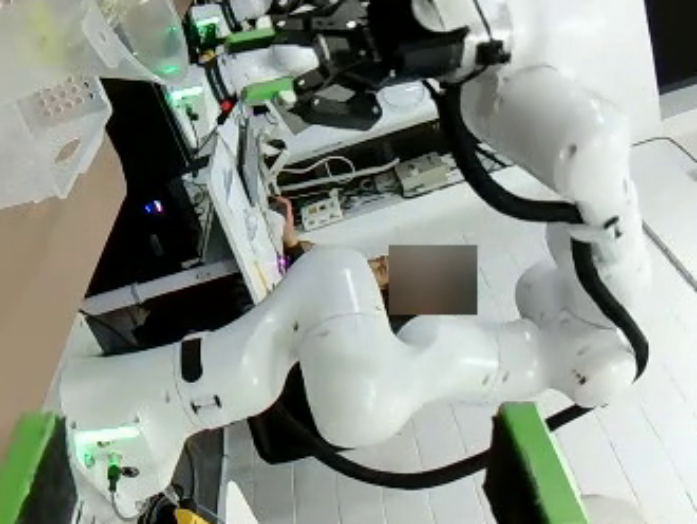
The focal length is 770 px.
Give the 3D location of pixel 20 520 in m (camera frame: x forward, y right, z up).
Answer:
(0.107, -0.050, -0.041)

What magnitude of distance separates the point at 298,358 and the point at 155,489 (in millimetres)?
269

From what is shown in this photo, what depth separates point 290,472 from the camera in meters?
3.48

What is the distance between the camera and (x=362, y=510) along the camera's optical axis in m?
3.19

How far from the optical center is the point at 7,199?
0.54 meters

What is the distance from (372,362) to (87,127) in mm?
361

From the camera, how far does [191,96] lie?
188.0cm

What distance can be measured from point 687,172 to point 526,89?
13.873 ft

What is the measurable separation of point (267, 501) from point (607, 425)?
5.071 feet

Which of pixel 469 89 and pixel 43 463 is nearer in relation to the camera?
pixel 43 463

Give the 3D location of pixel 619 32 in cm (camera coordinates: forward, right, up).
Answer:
(444.7, 172.1, 140.4)

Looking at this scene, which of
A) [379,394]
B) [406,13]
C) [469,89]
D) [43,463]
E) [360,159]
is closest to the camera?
[43,463]

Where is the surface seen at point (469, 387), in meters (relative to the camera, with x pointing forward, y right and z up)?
(0.835, 0.135, -0.139)

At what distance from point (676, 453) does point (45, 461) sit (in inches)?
125.32

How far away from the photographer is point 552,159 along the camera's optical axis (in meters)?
0.62

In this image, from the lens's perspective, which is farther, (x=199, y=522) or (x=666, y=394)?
(x=666, y=394)

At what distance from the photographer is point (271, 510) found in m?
3.32

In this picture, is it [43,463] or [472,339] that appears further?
[472,339]

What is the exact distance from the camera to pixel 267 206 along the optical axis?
2.58 metres

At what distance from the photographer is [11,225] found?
596 millimetres

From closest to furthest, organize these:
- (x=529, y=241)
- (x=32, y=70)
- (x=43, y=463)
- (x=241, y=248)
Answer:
(x=43, y=463) → (x=32, y=70) → (x=241, y=248) → (x=529, y=241)

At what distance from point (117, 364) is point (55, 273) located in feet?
0.80

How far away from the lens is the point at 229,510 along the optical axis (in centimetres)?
120.4
